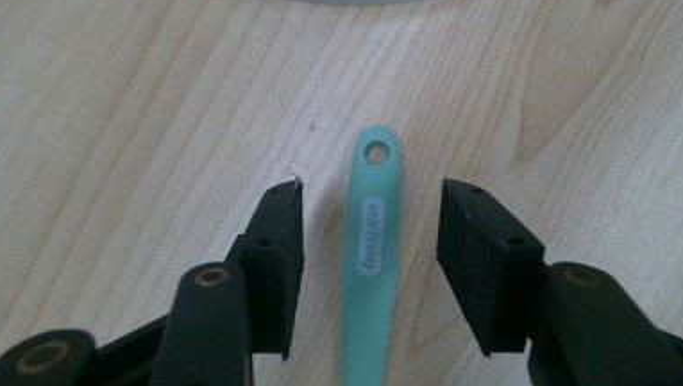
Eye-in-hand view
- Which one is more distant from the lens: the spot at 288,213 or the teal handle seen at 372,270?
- I'd go with the teal handle seen at 372,270.
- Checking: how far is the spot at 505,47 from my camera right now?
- The camera is 12.8cm from the spot at 505,47.
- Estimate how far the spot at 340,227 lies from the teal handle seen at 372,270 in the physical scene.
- About 1.8cm.
